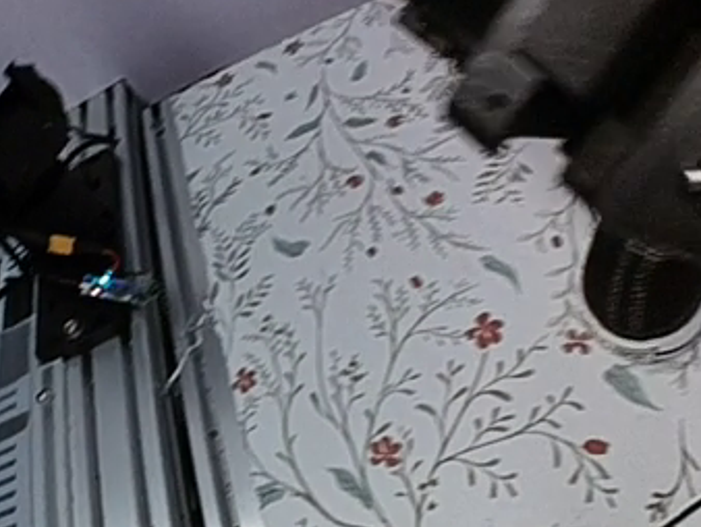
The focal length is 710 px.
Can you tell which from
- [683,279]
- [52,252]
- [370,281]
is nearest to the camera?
[683,279]

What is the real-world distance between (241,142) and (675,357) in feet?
1.099

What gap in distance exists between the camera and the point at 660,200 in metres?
0.130

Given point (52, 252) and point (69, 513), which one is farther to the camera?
point (52, 252)

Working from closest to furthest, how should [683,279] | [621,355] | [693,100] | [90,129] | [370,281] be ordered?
[693,100] < [683,279] < [621,355] < [370,281] < [90,129]

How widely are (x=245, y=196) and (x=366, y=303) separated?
0.447 ft

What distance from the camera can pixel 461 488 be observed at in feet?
0.968

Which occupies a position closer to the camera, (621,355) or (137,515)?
(621,355)

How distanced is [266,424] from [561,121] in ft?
0.845

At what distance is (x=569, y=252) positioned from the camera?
35.5 cm

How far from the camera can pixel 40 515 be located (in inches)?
13.82

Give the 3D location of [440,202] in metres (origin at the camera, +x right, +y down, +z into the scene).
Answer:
(0.052, -0.035, 0.407)

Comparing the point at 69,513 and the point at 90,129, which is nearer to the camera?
the point at 69,513

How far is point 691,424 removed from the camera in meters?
0.277

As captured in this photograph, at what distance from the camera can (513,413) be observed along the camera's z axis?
12.20 inches

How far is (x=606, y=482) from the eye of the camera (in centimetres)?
27.6

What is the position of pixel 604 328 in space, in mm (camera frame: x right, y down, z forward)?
(120, 29, 320)

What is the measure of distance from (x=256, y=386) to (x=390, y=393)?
0.244 ft

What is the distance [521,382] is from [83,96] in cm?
52.5

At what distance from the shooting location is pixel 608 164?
0.134 meters

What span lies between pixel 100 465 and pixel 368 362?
0.522 feet

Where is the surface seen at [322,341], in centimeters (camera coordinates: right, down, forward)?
(-1.5, 4.1, 37.1)

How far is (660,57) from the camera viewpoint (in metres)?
0.121
